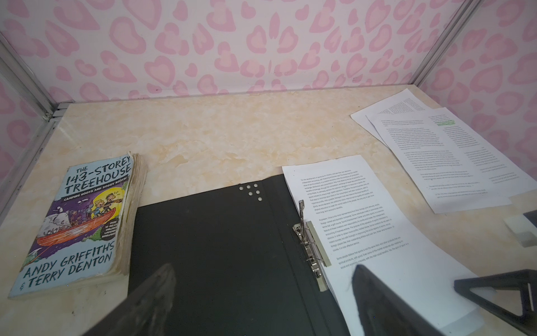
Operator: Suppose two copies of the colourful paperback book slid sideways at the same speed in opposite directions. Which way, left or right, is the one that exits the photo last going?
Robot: right
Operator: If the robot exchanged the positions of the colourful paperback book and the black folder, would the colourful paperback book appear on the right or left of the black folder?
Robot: right
